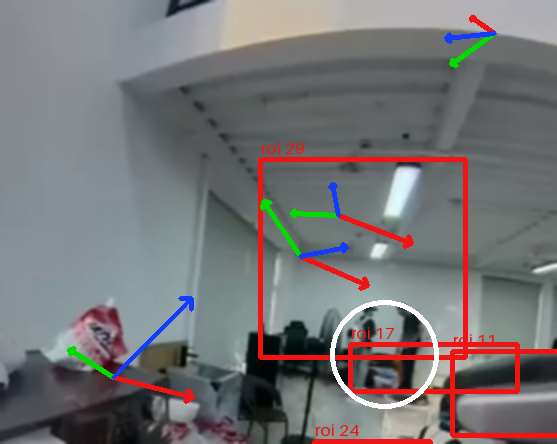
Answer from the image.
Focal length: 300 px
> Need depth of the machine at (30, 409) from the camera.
0.33 m
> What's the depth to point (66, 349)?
0.59 m
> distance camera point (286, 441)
2.30 m
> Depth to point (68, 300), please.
1.25 m
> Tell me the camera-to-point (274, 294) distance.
5.46 m
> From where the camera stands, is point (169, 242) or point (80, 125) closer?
point (80, 125)
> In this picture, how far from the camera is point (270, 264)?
5.54 m
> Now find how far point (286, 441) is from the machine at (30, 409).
2.66 m
